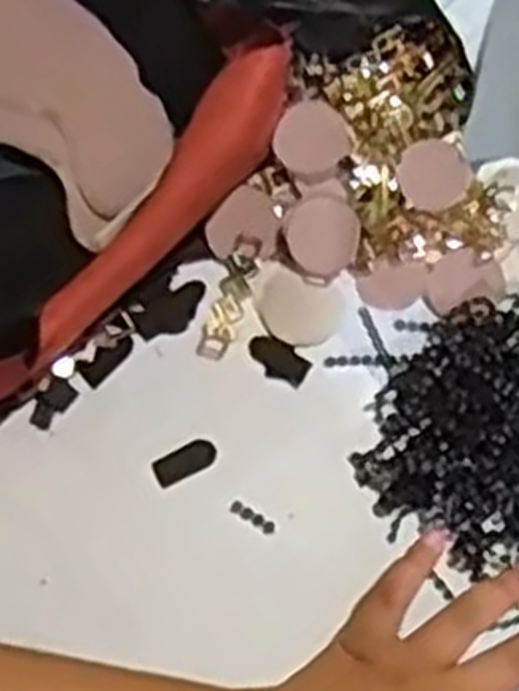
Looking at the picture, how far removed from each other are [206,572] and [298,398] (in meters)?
0.087

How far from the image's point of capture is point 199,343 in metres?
0.526

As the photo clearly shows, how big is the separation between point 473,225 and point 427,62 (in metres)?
0.089

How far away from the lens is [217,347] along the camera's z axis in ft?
1.725

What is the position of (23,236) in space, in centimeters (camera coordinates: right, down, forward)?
(-10.5, -4.8, 52.4)

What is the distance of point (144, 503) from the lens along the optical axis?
0.498m

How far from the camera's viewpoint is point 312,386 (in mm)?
514

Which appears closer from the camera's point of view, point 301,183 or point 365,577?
point 365,577

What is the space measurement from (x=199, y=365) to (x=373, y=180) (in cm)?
11.7

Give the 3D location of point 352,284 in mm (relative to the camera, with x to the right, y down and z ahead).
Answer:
(43, -28, 530)

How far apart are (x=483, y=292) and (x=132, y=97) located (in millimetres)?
196

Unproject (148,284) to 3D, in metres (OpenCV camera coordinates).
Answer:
(-0.050, -0.028, 0.530)

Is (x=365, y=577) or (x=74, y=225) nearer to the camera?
(x=365, y=577)

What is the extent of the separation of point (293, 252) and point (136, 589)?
6.57 inches

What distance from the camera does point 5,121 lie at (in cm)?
55.4

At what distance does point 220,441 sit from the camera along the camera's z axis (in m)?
0.508

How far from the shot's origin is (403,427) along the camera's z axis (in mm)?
495

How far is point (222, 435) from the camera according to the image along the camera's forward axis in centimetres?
50.9

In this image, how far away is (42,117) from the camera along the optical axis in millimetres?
561
